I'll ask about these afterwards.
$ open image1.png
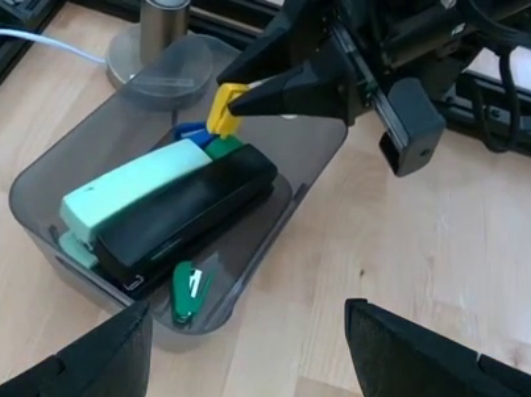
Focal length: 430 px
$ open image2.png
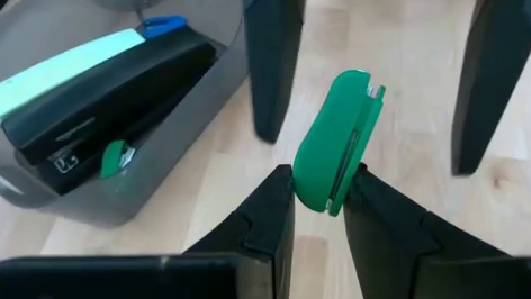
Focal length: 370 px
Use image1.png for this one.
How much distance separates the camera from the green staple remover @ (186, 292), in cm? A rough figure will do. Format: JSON {"answer_cm": 28}
